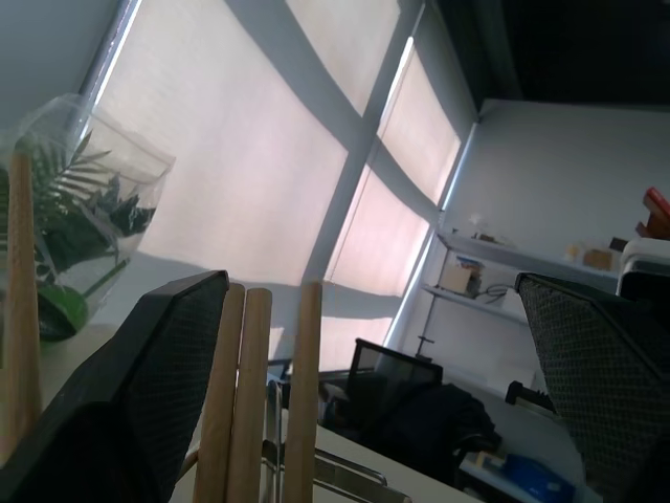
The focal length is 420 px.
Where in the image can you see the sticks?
(241, 410)

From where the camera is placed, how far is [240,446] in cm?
10.0

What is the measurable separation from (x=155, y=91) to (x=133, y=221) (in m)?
0.550

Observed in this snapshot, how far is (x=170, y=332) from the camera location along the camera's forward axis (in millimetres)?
70

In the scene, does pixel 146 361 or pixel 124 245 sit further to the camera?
pixel 124 245

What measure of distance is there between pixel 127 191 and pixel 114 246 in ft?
0.243

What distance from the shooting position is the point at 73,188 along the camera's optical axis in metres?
0.464

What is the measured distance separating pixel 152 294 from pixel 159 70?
3.384ft

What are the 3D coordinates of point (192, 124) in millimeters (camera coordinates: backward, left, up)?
(-1053, 354, 329)

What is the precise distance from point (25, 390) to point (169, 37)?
1.047 metres

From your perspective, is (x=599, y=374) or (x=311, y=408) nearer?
(x=599, y=374)

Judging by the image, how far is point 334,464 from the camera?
0.202 m

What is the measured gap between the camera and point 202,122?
42.26 inches

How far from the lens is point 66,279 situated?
49.9 centimetres

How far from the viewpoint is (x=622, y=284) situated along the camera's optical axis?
194 millimetres

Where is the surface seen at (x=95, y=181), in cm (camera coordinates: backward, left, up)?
(-48.4, 27.5, 8.4)

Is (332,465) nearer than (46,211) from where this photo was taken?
Yes

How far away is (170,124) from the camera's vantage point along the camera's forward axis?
1.005 m
